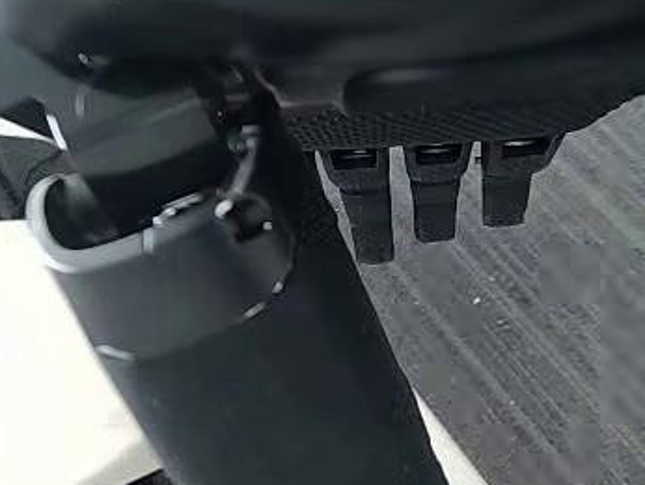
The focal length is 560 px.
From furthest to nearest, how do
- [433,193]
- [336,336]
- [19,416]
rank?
[19,416], [433,193], [336,336]

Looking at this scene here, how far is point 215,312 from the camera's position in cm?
6.5

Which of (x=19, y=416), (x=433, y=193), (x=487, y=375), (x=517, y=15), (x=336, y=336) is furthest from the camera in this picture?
(x=487, y=375)

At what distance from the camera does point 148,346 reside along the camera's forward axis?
6.6cm

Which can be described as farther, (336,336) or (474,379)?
(474,379)

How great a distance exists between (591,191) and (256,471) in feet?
1.963

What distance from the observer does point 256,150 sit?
0.066 meters

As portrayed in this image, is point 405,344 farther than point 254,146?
Yes

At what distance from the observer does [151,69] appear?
2.41 inches

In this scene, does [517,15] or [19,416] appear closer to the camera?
[517,15]

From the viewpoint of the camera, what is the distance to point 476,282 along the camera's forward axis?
0.664 meters

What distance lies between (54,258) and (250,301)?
2.2cm

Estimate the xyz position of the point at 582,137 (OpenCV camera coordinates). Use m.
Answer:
(0.277, -0.111, 0.592)

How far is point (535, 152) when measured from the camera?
121 millimetres

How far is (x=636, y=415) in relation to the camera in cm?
56.1

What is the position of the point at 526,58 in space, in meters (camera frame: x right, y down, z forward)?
(0.021, -0.018, 0.057)

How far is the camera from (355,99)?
0.219 feet

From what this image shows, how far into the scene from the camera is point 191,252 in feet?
0.204

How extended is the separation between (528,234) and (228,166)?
0.612m

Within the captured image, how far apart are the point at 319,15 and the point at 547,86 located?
0.026 meters

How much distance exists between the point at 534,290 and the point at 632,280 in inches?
4.01

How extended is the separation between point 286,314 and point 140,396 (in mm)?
21

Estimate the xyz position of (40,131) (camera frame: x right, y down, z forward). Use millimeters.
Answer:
(-31, -12, 67)
